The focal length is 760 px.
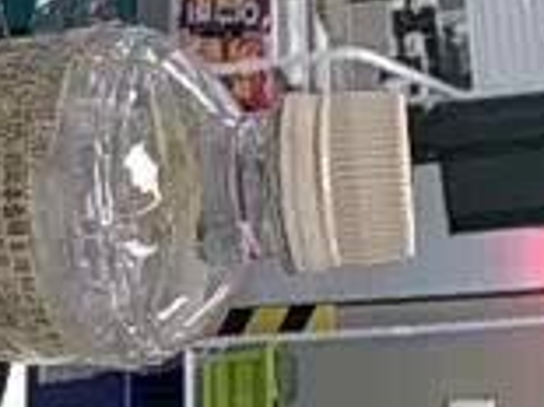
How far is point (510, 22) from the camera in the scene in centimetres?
153.5

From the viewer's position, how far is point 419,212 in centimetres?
226.5

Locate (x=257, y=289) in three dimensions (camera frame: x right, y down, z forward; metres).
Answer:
(-0.043, 0.269, 2.387)

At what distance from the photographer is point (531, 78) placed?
150.0 cm

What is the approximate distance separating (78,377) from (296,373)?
2.299 feet

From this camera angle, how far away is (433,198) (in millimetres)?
2259

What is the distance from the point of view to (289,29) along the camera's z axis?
1551 millimetres

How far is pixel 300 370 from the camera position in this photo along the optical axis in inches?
89.78

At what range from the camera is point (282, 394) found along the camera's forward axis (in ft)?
6.865

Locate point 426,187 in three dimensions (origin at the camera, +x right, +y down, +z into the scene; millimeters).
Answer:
(460, -47, 2265)

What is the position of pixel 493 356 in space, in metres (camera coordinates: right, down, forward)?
(0.620, 0.428, 2.122)

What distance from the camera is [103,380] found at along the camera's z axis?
1.808 meters

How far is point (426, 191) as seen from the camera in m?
2.264
